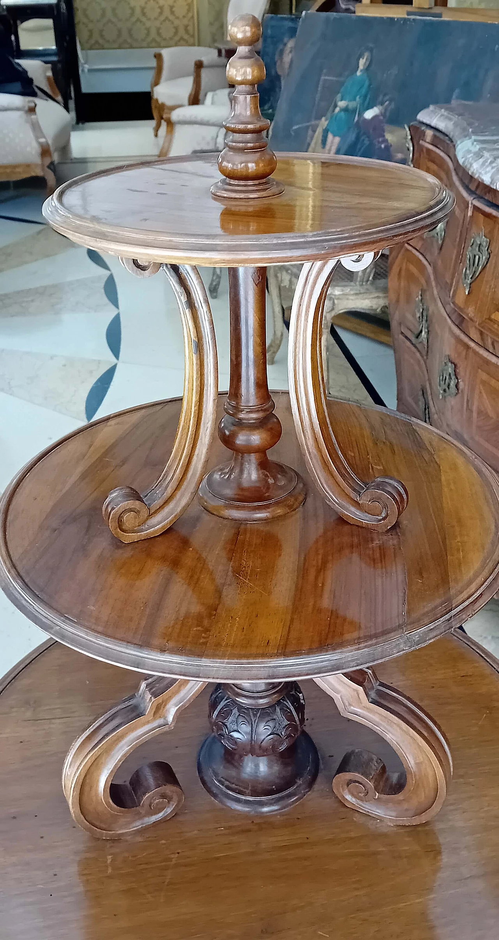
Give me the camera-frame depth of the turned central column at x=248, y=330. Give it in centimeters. 137.6 centimeters
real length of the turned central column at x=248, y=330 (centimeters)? 60.9 centimeters
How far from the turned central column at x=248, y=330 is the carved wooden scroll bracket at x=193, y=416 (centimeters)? 12.2 centimeters
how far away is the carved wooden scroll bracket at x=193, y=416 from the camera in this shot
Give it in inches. 54.0 inches
